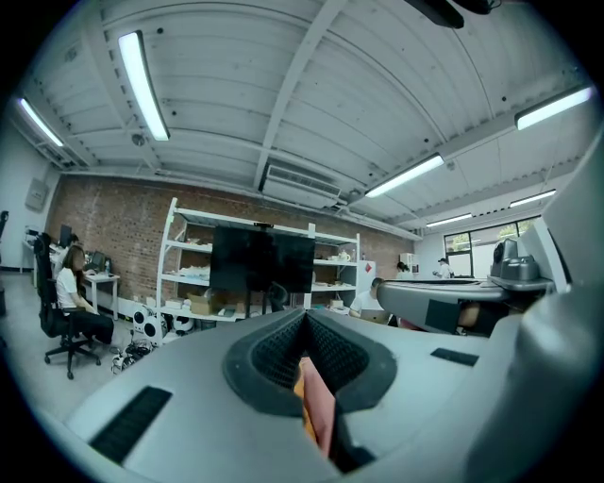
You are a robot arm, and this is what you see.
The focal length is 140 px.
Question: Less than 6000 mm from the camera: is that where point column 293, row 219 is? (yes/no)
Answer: Yes

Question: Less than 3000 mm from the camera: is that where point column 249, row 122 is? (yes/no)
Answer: Yes

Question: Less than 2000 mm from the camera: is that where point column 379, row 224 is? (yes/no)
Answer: No

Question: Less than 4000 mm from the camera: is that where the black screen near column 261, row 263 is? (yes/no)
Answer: Yes

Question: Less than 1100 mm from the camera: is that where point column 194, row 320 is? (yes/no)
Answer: No

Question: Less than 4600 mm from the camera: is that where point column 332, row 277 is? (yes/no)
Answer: Yes

